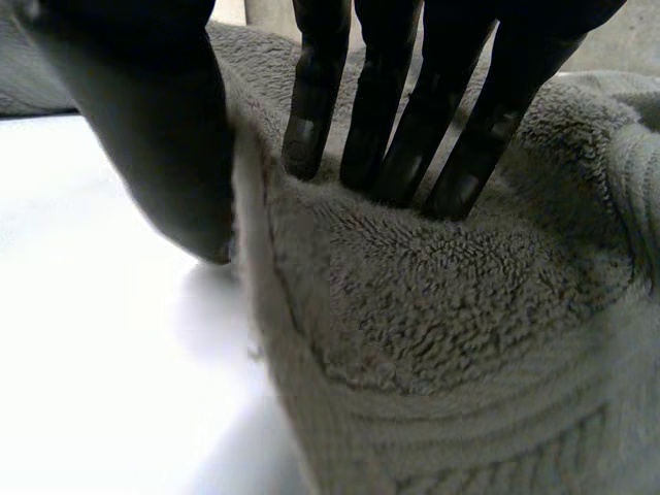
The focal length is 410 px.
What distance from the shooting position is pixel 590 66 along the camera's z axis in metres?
0.540

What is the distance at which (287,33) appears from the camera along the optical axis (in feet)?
2.669
